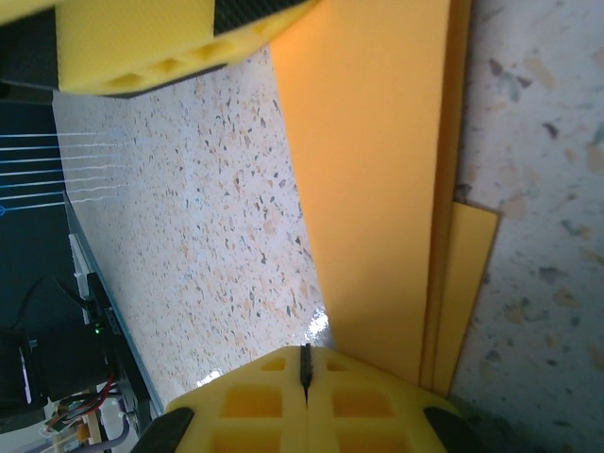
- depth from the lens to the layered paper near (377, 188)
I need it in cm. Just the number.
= 6.6
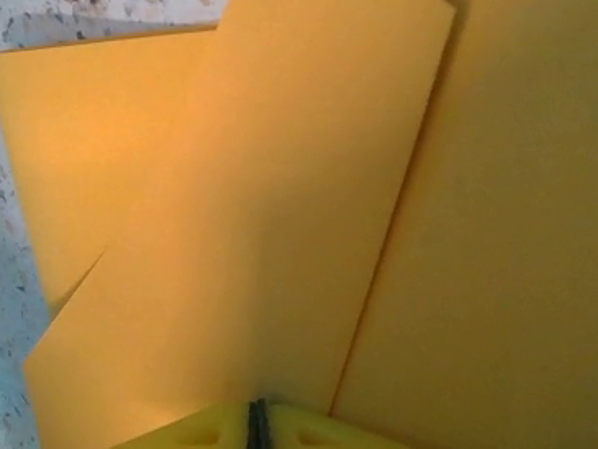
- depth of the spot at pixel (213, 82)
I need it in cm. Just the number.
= 7.8
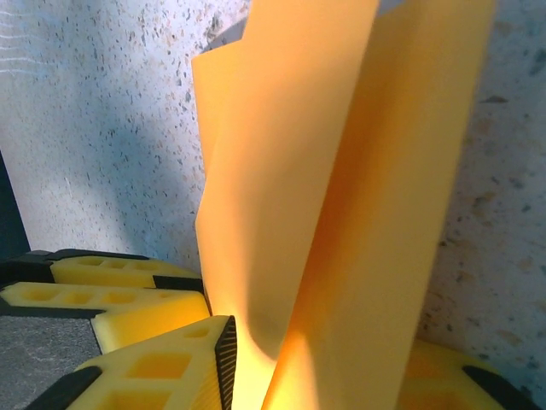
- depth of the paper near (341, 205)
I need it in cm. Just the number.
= 6.7
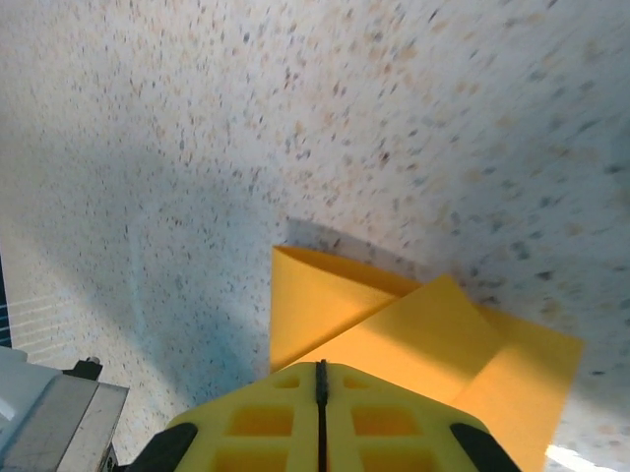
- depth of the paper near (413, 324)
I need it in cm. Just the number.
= 10.8
